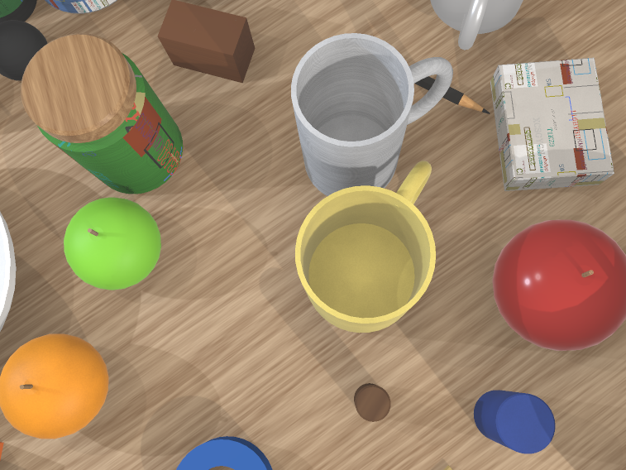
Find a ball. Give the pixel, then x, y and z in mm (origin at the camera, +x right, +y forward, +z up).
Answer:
[13, 47], at (-210, 422, 132)

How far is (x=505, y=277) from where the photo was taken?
356mm

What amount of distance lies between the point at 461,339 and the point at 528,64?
19.4 centimetres

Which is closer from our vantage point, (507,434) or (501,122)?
(507,434)

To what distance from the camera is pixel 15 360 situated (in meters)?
0.359

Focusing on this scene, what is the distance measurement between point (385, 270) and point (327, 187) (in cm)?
7.0

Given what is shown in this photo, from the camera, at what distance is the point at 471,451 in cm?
38.5

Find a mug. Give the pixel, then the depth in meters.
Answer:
(367,254), 0.412 meters

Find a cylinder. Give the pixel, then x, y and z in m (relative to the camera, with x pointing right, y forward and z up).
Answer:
(372,402), at (0.034, 0.344, -0.096)

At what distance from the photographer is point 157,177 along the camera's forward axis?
416 mm

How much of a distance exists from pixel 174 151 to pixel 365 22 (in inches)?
6.87

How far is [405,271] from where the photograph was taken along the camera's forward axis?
1.340 feet

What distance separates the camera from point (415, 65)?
344 mm

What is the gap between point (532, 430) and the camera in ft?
1.078

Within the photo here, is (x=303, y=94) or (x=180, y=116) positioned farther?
(x=180, y=116)

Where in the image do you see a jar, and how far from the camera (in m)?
(102, 112), 0.329 m

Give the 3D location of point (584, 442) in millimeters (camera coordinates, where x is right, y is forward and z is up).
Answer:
(173, 382, -132)

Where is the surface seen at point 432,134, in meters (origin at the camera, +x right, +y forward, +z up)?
(0.086, 0.433, 0.072)

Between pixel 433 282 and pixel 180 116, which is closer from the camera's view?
pixel 433 282

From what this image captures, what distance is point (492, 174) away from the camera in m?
0.424

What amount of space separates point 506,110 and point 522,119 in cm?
1.2
